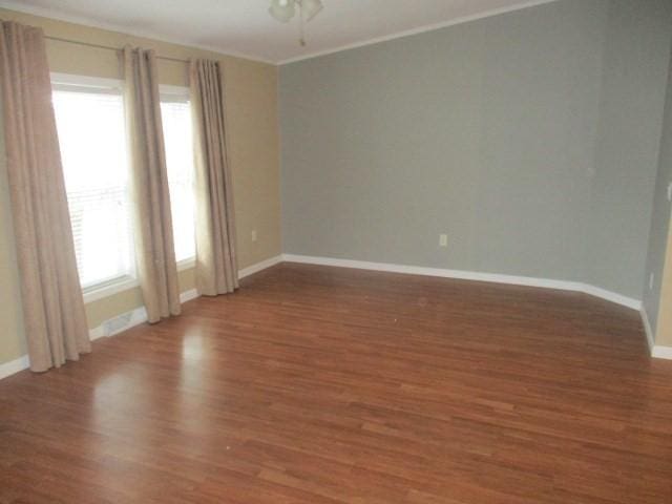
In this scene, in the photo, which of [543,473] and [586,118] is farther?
[586,118]

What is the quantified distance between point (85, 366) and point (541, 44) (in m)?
4.79

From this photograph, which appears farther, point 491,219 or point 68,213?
point 491,219

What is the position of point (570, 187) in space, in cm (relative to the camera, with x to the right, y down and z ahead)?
(229, -63, 501)

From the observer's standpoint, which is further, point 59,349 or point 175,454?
point 59,349

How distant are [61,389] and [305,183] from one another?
146 inches

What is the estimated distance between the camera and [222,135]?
4938mm

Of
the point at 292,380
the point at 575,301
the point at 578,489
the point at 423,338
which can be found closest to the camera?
the point at 578,489

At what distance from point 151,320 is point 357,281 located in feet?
7.19

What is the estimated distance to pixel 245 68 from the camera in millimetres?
5465

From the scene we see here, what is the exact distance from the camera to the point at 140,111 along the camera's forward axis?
4047 mm

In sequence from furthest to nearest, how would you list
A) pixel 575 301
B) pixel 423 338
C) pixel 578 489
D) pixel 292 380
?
pixel 575 301 > pixel 423 338 > pixel 292 380 > pixel 578 489

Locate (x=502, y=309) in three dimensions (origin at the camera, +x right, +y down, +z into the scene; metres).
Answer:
(1.50, 0.52, 4.64)

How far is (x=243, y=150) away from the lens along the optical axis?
5566 mm

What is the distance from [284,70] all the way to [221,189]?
76.6 inches

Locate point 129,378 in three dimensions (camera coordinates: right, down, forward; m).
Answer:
(-1.34, 0.82, 3.34)

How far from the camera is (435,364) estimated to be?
3.51 meters

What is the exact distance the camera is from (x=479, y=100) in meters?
5.24

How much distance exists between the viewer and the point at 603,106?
15.5ft

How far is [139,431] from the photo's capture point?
107 inches

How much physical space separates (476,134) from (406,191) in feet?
3.11

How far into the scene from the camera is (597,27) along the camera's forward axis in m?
4.64

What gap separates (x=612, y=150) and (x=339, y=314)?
2.88 metres
